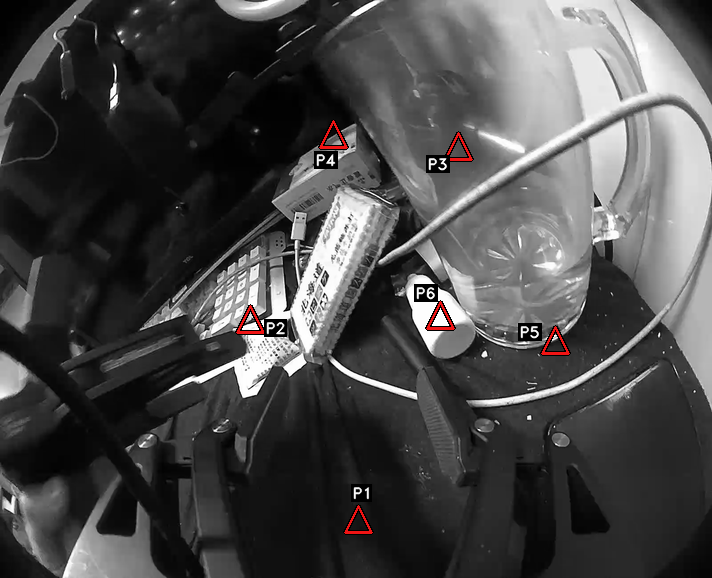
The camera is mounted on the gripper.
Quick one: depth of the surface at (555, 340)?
about 10 centimetres

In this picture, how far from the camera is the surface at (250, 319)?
about 24 centimetres

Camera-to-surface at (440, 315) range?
about 12 centimetres

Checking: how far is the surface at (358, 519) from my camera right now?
about 10 centimetres

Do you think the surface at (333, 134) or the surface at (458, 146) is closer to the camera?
the surface at (458, 146)

